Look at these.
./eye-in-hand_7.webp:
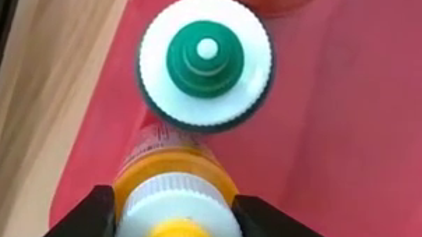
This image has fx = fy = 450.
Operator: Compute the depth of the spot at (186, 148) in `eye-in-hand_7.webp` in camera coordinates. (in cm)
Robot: Approximately 11.7 cm.
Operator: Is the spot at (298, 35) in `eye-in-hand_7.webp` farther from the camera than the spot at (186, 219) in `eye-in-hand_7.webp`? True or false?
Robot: True.
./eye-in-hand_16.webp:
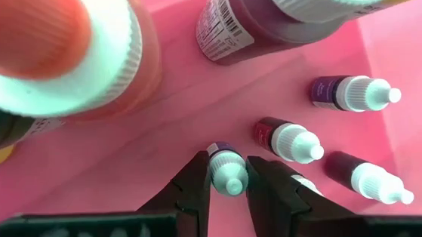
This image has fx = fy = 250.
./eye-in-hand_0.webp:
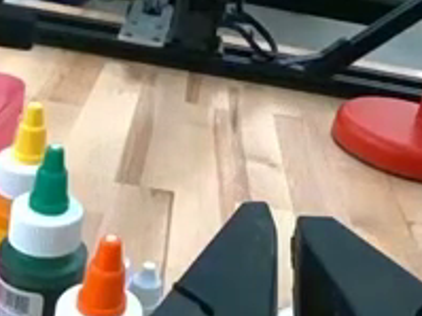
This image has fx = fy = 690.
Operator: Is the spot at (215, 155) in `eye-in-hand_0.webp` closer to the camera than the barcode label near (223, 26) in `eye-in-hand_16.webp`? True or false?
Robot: False.
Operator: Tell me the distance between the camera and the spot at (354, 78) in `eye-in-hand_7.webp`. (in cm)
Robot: Approximately 19.3 cm.
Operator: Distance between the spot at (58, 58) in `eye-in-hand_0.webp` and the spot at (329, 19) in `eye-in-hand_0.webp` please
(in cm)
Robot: Approximately 40.5 cm.
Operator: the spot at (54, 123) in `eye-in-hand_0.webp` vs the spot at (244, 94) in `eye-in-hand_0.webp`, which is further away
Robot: The spot at (244, 94) in `eye-in-hand_0.webp`.
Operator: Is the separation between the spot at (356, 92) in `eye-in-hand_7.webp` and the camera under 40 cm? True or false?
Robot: True.
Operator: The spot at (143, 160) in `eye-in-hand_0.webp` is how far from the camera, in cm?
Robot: Approximately 54.8 cm.
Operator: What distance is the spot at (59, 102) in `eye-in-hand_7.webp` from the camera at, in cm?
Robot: Approximately 19.1 cm.
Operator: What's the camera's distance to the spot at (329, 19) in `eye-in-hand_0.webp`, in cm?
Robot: Approximately 93.3 cm.
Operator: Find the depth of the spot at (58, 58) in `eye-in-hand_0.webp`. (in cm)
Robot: Approximately 69.9 cm.
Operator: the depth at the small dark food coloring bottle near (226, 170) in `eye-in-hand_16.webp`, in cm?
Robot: Approximately 9.8 cm.
